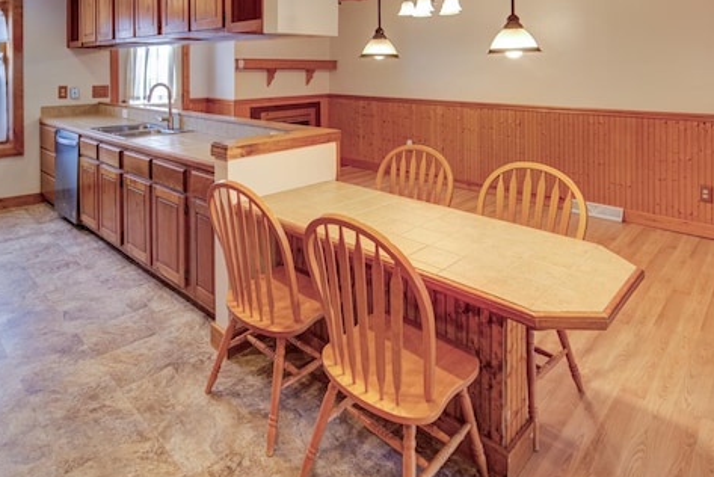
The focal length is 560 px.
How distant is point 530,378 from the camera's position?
205cm

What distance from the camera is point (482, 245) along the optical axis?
6.40 ft

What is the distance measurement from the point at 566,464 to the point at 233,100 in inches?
212

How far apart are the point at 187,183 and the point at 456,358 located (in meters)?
1.89

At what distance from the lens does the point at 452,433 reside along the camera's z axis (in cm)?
205

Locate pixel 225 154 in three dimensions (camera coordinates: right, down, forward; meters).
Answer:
(-0.60, -0.38, 2.50)

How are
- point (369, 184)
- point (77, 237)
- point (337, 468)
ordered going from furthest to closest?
1. point (369, 184)
2. point (77, 237)
3. point (337, 468)

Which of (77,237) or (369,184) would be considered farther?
(369,184)

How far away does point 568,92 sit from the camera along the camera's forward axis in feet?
18.2

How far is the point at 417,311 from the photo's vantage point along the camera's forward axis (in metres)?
2.16

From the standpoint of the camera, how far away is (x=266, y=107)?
22.6 feet

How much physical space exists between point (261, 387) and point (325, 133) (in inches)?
51.9

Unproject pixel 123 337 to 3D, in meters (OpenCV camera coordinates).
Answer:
(-1.22, 0.51, 2.86)

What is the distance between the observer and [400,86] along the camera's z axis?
23.1ft

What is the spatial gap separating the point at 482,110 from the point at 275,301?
15.6ft

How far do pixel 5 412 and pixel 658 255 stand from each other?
435 centimetres

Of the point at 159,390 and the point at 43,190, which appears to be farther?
the point at 43,190

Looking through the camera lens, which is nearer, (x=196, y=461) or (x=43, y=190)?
(x=196, y=461)

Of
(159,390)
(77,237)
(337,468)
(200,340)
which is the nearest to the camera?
(337,468)

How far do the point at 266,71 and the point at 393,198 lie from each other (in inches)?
188

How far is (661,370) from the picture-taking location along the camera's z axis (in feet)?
8.84

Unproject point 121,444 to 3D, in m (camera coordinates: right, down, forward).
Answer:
(-0.87, 0.76, 2.04)

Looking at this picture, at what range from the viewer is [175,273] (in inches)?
129
